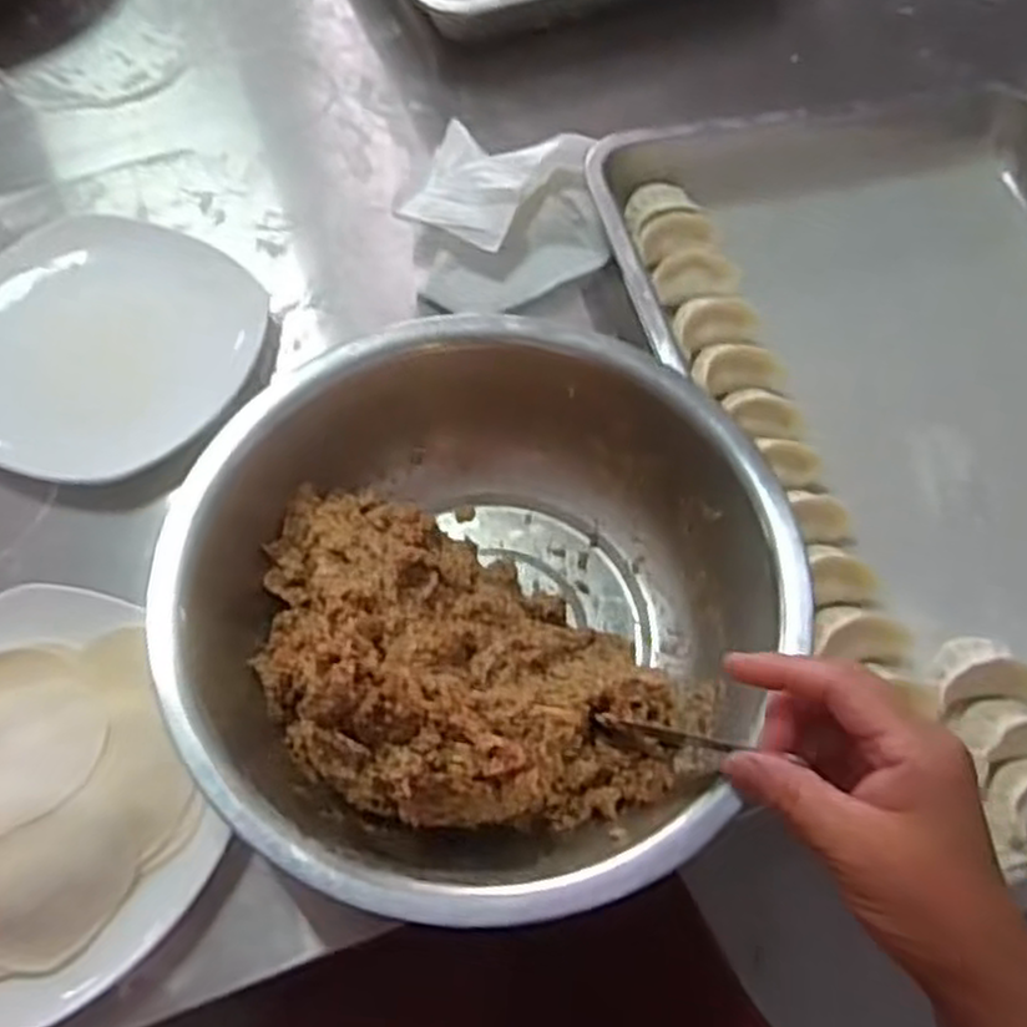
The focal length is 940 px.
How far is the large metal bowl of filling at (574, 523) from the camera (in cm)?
44.7
